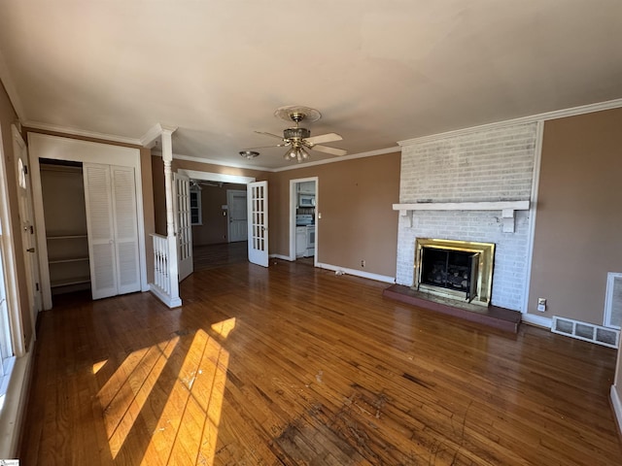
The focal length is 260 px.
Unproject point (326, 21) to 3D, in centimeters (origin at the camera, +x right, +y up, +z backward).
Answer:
(9, 121, -150)

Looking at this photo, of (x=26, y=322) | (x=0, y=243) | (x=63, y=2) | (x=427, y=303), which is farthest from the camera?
(x=427, y=303)

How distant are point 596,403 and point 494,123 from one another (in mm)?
2926

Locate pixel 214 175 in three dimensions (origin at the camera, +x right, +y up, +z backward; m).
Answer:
(-2.06, 1.23, -5.57)

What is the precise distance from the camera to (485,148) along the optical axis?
3.41 m

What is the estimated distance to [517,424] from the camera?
1681 millimetres

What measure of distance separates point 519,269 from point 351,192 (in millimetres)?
2942

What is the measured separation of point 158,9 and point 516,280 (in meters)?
4.22

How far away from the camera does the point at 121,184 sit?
3.89 meters

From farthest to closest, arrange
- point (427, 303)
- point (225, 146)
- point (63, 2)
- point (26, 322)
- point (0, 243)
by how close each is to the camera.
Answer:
1. point (225, 146)
2. point (427, 303)
3. point (26, 322)
4. point (0, 243)
5. point (63, 2)

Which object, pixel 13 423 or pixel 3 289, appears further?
pixel 3 289

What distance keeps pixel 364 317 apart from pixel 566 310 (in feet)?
7.20

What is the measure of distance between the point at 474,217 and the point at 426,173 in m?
0.95

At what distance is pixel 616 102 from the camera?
8.32 ft

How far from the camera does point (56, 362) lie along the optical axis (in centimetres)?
228

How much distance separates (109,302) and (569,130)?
20.0ft

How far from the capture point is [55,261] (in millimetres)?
3875

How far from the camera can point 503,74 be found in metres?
2.07

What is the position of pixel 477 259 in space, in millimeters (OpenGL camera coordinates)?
(2214, -355, -3479)

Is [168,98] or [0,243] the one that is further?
[168,98]

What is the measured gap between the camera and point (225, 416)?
5.62ft

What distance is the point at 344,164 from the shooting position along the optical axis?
5.28 metres

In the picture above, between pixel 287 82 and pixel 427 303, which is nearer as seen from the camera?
pixel 287 82
